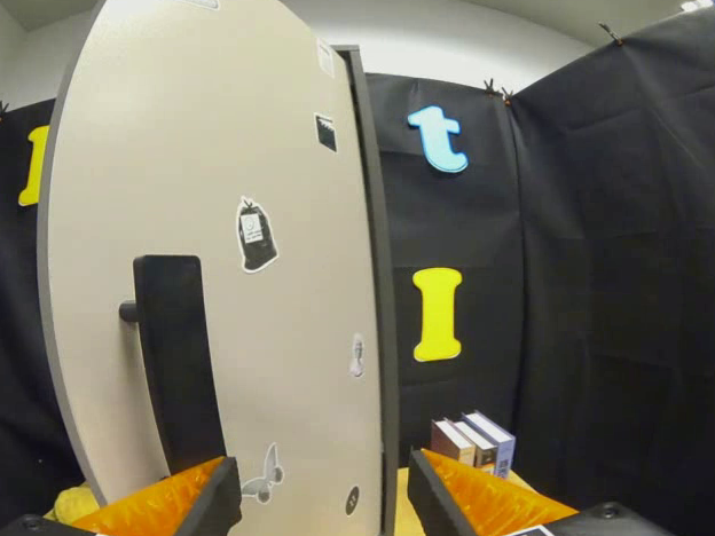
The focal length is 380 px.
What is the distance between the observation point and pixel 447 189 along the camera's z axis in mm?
1019

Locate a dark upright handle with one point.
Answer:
[175, 377]

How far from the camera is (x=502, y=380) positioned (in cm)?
102.7

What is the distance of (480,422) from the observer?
605mm

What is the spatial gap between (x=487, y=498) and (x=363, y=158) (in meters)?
0.393

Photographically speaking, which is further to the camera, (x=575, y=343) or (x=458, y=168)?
(x=458, y=168)

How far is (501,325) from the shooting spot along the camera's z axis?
1.035m

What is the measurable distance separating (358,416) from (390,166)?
2.648ft

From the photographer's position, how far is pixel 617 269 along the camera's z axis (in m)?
0.765

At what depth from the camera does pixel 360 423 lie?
0.346 metres

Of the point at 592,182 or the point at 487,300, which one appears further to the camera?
the point at 487,300

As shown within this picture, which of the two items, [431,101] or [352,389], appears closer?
[352,389]

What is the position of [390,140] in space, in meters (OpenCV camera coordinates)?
(0.100, -0.410, 0.986)

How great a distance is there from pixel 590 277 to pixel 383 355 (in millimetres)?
756

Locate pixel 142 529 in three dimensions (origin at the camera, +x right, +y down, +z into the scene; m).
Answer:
(-0.060, 0.086, 0.067)

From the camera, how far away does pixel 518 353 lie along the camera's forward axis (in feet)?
3.422

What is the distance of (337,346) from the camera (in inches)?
12.35

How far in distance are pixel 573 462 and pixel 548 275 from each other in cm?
63.1
